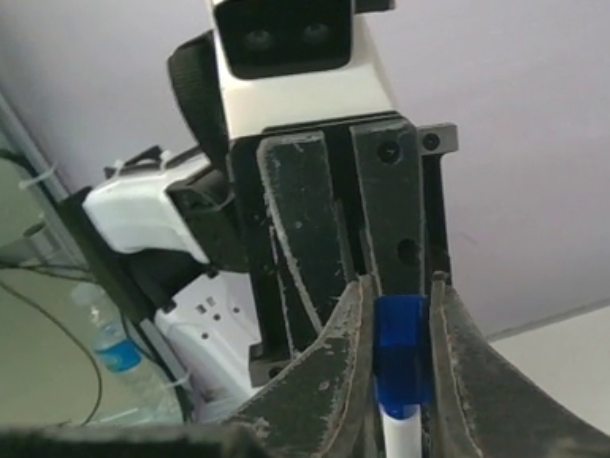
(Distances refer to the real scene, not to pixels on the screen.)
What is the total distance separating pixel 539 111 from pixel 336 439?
2.459 ft

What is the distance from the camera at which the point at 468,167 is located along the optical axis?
2.610ft

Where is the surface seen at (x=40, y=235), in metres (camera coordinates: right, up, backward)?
(-0.292, -0.007, -0.821)

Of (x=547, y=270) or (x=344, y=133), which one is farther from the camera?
(x=547, y=270)

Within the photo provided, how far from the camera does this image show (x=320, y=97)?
9.19 inches

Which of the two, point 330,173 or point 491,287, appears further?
point 491,287

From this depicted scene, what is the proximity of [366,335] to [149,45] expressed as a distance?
68.2 cm

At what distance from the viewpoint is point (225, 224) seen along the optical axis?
14.54 inches

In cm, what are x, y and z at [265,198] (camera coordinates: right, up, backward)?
(-1.2, 1.0, -22.9)

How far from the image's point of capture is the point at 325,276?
0.689ft

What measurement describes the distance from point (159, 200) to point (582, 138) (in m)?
0.533

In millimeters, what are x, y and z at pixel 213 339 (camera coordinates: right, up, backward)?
(-73, -91, -583)

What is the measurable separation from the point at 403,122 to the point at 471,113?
22.60 inches

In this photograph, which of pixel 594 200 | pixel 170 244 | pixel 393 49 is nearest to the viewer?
pixel 170 244

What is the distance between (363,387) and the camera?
3.63 inches

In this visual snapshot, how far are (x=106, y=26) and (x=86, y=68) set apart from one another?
2.11 inches

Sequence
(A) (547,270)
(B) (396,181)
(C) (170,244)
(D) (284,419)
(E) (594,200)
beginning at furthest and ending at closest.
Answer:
(A) (547,270) > (E) (594,200) > (C) (170,244) > (B) (396,181) > (D) (284,419)

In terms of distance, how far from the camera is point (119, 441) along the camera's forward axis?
0.117 ft

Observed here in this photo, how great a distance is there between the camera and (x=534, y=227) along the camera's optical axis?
2.731ft

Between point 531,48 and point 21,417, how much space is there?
2.913ft

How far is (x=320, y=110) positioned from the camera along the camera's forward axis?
0.233 metres

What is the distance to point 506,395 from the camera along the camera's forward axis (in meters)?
0.084

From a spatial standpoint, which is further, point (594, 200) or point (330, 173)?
point (594, 200)
